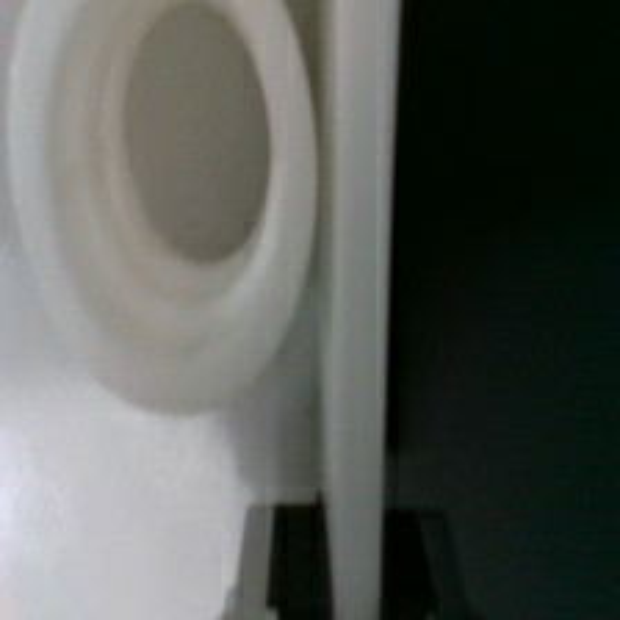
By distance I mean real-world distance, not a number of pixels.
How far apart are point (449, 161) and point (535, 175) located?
0.066 ft

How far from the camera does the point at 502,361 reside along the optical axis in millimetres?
108

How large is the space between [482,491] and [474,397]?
0.016m

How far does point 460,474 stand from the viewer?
0.113m

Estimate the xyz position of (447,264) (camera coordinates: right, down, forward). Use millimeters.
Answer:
(31, -5, 103)

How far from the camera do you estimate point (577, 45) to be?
3.75 inches

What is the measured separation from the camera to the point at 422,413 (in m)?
0.110

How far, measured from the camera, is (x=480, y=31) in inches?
3.68

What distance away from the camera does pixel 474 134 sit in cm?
9.7

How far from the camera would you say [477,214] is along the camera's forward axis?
0.101 metres

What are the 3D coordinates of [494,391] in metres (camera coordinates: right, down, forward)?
(0.045, 0.012, 0.110)

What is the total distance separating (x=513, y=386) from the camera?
0.110m

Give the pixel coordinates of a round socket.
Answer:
[189,167]
